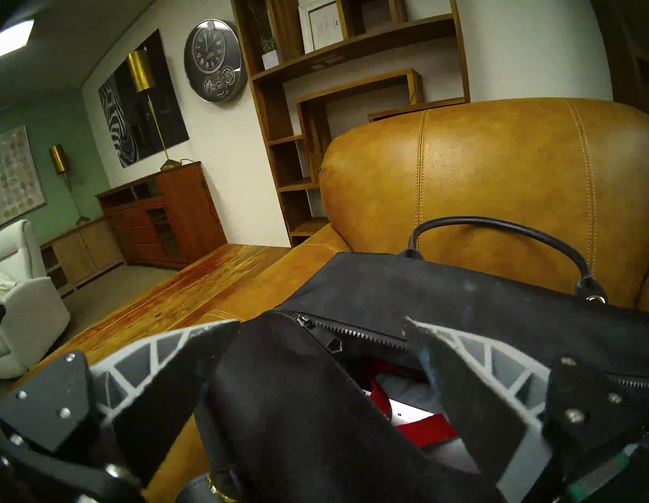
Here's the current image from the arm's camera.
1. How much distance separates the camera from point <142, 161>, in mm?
2771 mm.
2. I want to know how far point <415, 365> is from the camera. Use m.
0.268 m.
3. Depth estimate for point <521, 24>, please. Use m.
0.935 m.
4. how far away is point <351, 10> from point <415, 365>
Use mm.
1568 mm.
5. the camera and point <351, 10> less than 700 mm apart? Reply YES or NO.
NO.
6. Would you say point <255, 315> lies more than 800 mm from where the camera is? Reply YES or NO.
NO.
